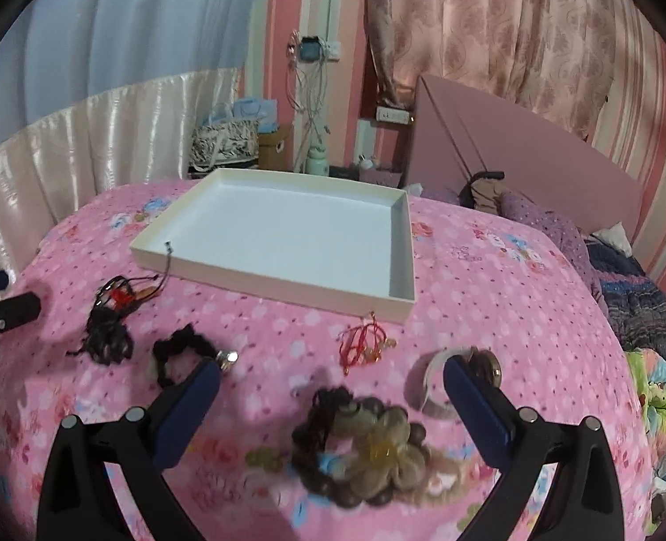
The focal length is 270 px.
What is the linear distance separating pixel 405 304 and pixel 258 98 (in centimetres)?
120.6

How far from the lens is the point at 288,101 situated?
1060 mm

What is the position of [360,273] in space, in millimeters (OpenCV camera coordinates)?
(31, 3, 309)

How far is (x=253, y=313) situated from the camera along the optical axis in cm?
25.6

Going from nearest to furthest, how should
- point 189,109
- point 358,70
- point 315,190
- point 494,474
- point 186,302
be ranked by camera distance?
point 494,474, point 186,302, point 315,190, point 189,109, point 358,70

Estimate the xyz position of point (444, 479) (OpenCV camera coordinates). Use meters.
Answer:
(0.083, 0.153, 0.144)

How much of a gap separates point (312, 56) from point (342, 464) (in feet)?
4.23

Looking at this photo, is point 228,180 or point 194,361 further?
point 228,180

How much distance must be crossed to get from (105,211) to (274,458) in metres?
0.51

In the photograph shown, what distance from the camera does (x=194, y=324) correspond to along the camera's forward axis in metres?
0.24

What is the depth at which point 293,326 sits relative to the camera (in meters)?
0.25

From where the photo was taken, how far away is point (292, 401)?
0.19 m

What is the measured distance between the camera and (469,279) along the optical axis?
0.31 m

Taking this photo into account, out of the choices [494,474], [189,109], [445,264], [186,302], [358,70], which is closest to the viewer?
[494,474]

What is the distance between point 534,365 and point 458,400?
8.57 inches

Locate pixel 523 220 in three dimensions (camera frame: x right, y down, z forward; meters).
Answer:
(0.693, -0.188, 0.805)

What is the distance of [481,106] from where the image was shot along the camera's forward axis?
0.92m

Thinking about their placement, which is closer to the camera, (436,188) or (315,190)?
(315,190)

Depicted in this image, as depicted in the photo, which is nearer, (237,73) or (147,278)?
(147,278)

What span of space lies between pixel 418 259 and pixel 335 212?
0.477 feet

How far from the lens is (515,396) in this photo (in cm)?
19.5

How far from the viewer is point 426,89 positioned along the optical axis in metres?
0.91

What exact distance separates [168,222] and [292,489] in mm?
360
